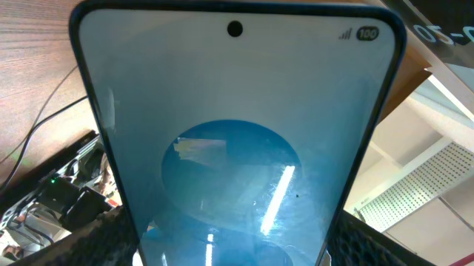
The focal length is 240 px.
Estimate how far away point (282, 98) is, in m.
0.062
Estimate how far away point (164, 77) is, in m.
0.061
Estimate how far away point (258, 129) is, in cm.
6.7
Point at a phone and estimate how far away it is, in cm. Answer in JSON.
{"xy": [238, 87], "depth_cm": 6.1}
